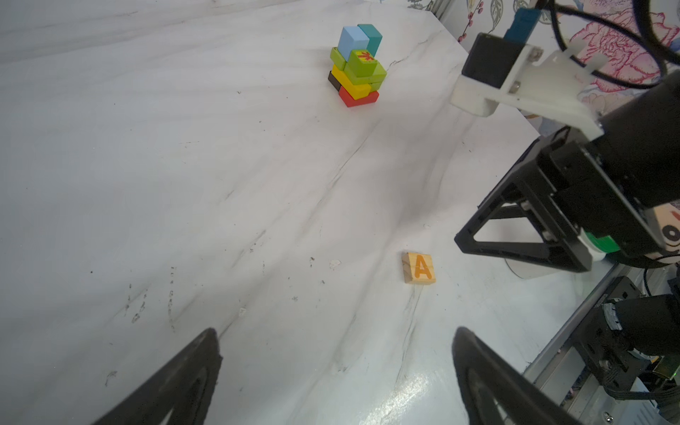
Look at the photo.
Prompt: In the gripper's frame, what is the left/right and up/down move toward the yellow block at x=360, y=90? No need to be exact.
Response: It's 4 cm right and 7 cm up in the gripper's frame.

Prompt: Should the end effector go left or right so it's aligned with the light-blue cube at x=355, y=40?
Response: Going by the photo, right.

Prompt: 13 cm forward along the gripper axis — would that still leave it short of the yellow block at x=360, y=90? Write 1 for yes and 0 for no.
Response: 1

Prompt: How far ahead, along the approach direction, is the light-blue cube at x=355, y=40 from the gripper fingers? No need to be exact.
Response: About 32 cm along the axis.

